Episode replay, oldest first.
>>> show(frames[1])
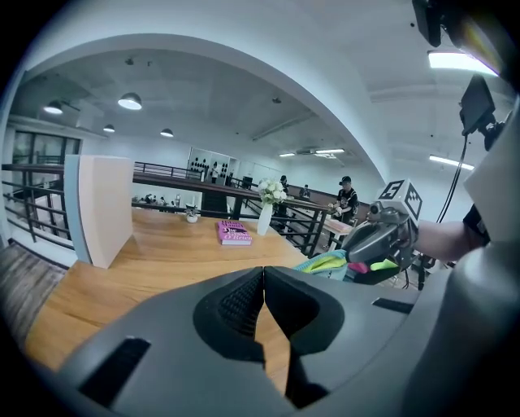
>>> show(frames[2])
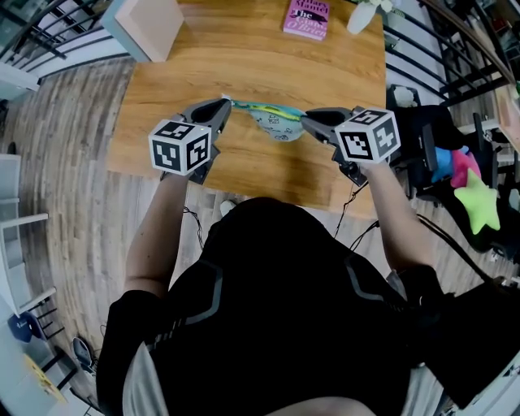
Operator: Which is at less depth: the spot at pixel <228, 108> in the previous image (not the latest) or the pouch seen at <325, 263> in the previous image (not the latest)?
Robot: pouch seen at <325, 263> in the previous image (not the latest)
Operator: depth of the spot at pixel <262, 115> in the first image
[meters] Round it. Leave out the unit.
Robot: 3.6
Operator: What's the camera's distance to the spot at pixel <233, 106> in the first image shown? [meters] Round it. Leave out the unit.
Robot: 3.3
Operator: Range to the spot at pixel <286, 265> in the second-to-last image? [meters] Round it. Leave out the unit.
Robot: 0.5
